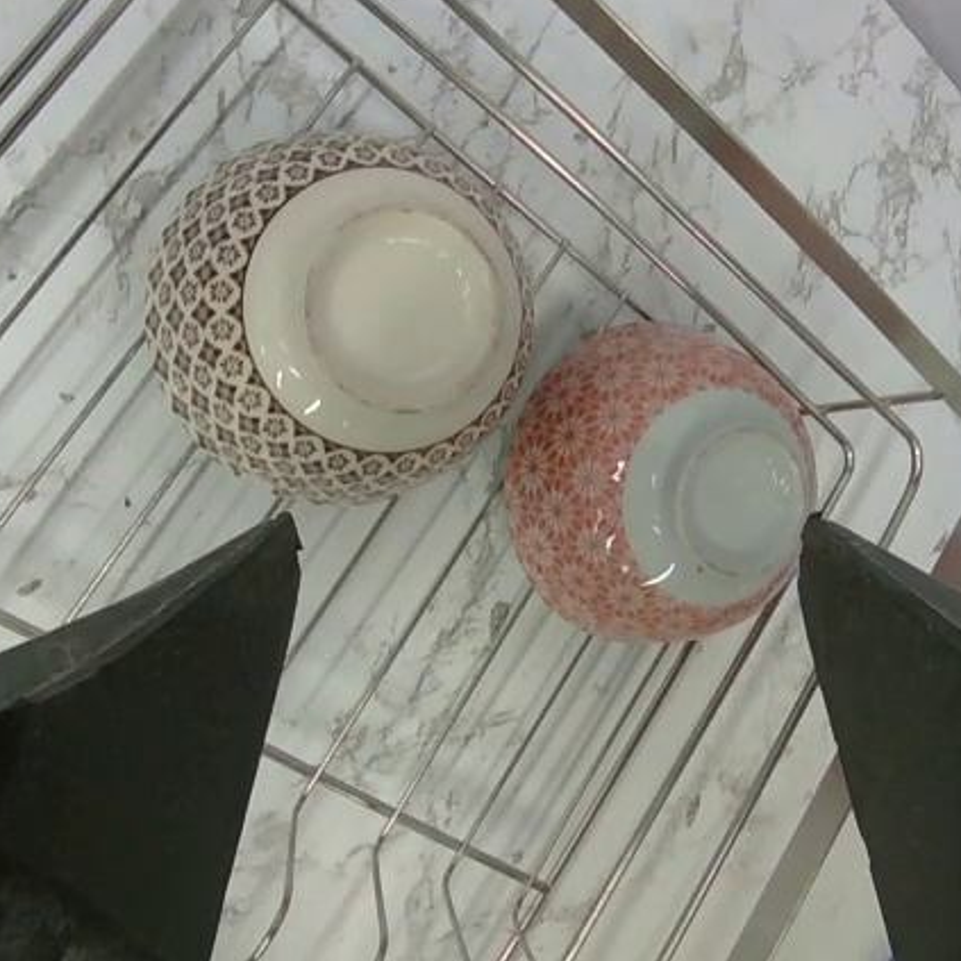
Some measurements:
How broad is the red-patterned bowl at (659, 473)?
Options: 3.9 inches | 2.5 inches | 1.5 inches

3.9 inches

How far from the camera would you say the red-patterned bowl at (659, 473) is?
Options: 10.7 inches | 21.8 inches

10.7 inches

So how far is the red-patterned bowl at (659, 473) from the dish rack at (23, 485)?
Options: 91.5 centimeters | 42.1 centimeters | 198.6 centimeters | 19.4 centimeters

19.4 centimeters

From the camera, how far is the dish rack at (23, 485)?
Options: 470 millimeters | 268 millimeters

268 millimeters

